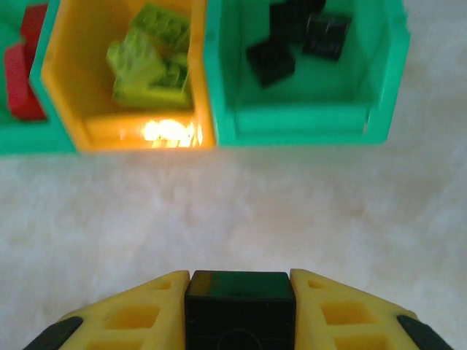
Which way the small black square brick located at (271,60) moves to reach the red lego located at (25,107), left or right in the image: left.
In the camera's frame, moving the orange bin located at (78,79) to where the red lego located at (25,107) is takes 2.1 inches left, 0.7 inches down and 0.5 inches forward.
